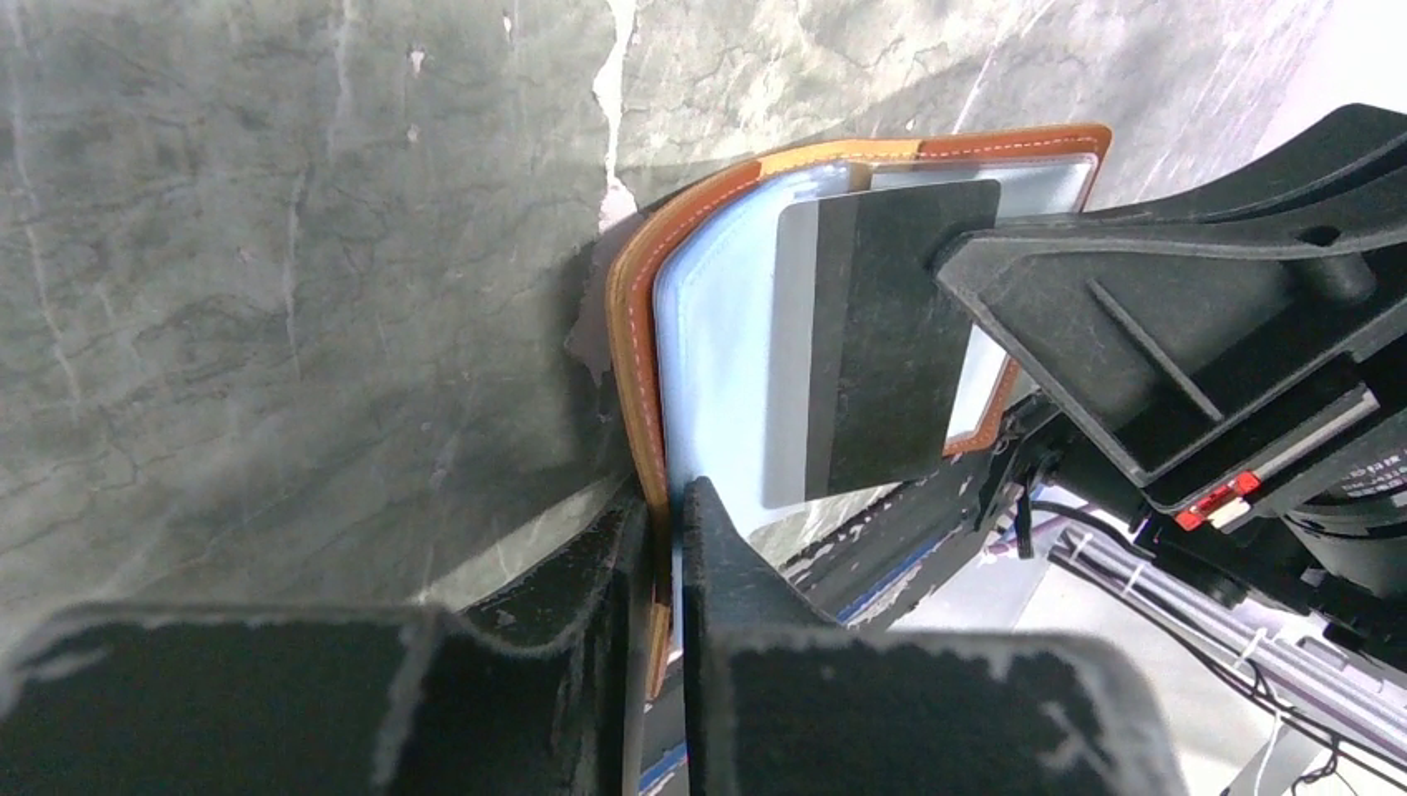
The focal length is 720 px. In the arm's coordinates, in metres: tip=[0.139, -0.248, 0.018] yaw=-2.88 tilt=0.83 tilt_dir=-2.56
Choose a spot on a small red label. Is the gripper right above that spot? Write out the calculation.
Small red label: pixel (1220, 499)
Where the gripper would land: (625, 452)
Offset right in the picture ≈ 0.104 m
Offset up in the picture ≈ -0.018 m
Picture right, in the arm's axes = (cos(yaw), sin(yaw)) = (cos(-2.88), sin(-2.88)) = (-0.966, -0.259)
Picture up, in the arm's axes = (-sin(yaw), cos(yaw)) = (0.259, -0.966)
Move = offset right · picture right + offset up · picture up = 0.104 · (-0.966, -0.259) + (-0.018) · (0.259, -0.966) = (-0.105, -0.010) m
Goal = tip + move = (0.139, -0.248) + (-0.105, -0.010) = (0.034, -0.258) m
Length of the move = √((-0.105)² + (-0.010)²) = 0.105 m
Lined up (within 0.02 m)? 0.105 ≥ 0.02, so no
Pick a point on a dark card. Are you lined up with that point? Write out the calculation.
Dark card: pixel (893, 340)
Where the gripper would land: (625, 452)
Offset right in the picture ≈ 0.065 m
Offset up in the picture ≈ 0.012 m
Picture right, in the arm's axes = (cos(yaw), sin(yaw)) = (cos(-2.88), sin(-2.88)) = (-0.966, -0.259)
Picture up, in the arm's axes = (-sin(yaw), cos(yaw)) = (0.259, -0.966)
Move = offset right · picture right + offset up · picture up = 0.065 · (-0.966, -0.259) + 0.012 · (0.259, -0.966) = (-0.060, -0.028) m
Goal = tip + move = (0.139, -0.248) + (-0.060, -0.028) = (0.079, -0.276) m
Length of the move = √((-0.060)² + (-0.028)²) = 0.066 m
Lined up (within 0.02 m)? 0.066 ≥ 0.02, so no
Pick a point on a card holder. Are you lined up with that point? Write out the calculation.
Card holder: pixel (626, 340)
Where the gripper would land: (625, 452)
Offset right in the picture ≈ -0.005 m
Offset up in the picture ≈ 0.036 m
Picture right, in the arm's axes = (cos(yaw), sin(yaw)) = (cos(-2.88), sin(-2.88)) = (-0.966, -0.259)
Picture up, in the arm's axes = (-sin(yaw), cos(yaw)) = (0.259, -0.966)
Move = offset right · picture right + offset up · picture up = -0.005 · (-0.966, -0.259) + 0.036 · (0.259, -0.966) = (0.014, -0.033) m
Goal = tip + move = (0.139, -0.248) + (0.014, -0.033) = (0.153, -0.281) m
Length of the move = √(0.014² + (-0.033)²) = 0.036 m
Lined up (within 0.02 m)? 0.036 ≥ 0.02, so no
